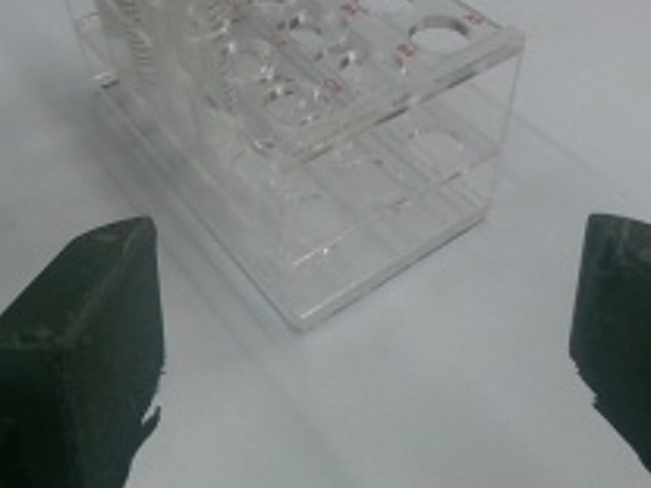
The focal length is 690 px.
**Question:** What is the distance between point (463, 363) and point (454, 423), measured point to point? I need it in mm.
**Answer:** Approx. 20 mm

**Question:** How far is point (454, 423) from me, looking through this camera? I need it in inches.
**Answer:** Approx. 7.5 in

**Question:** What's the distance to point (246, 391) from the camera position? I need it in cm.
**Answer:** Approx. 19.8 cm

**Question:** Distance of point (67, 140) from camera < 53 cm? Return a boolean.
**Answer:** True

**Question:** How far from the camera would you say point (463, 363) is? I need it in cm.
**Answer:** Approx. 20.3 cm

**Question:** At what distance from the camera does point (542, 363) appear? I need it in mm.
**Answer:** Approx. 202 mm

